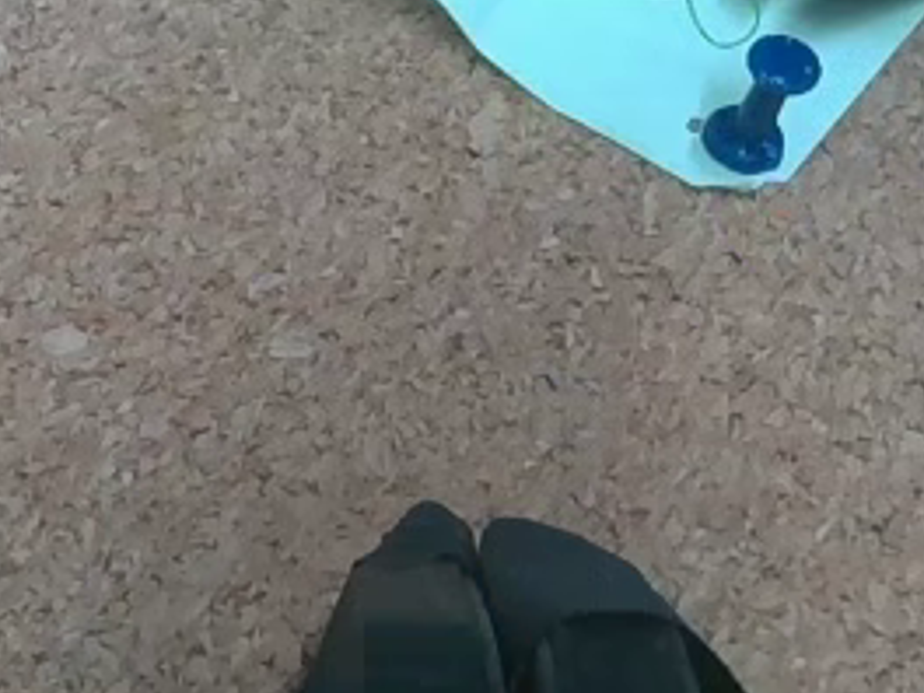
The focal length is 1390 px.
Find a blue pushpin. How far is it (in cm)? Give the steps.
Pixel: (740, 134)
Endpoints: (731, 164), (793, 39)
Size in pixels = sqrt((793 - 731)^2 + (164 - 39)^2) = 140 px
Physical size: about 1.3 cm
Distance = focal length * physical size / size in pixels = 1390 * 1.3 / 140 = 12.9 cm
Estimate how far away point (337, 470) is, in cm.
11.1
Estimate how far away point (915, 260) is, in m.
0.127
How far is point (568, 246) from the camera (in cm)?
12.6
